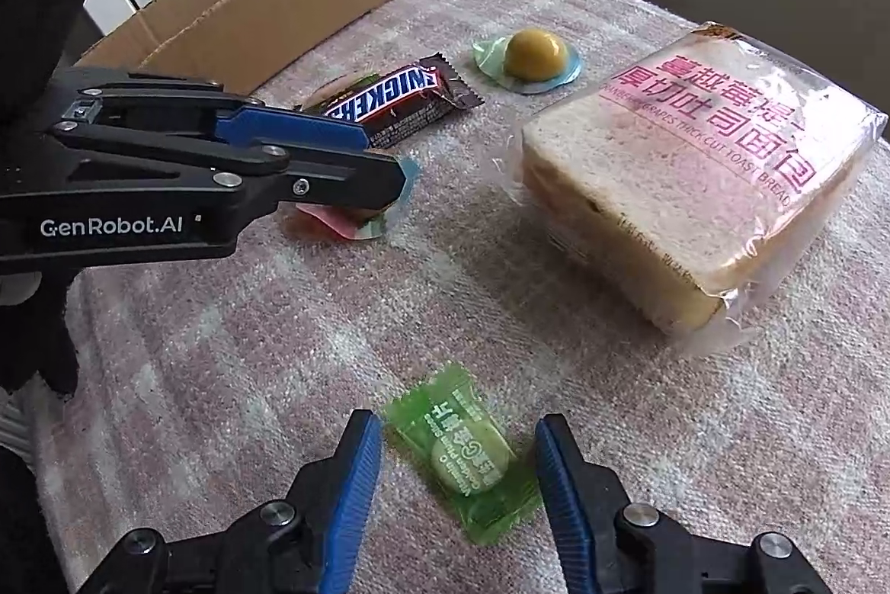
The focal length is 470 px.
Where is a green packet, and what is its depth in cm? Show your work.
Position in the image: (442, 422)
Edges: (429, 480), (500, 431)
Apparent size = sqrt((500 - 429)**2 + (480 - 431)**2) = 86 px
Physical size ~ 2.4 cm
Depth = focal length * physical size / apparent size = 470 * 2.4 / 86 = 13.1 cm
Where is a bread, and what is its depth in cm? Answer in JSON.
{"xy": [641, 187], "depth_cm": 11.6}
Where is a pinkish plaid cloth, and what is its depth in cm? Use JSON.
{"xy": [827, 452], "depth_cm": 10.1}
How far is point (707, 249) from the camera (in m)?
0.101
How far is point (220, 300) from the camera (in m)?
0.170
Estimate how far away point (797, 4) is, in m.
0.355
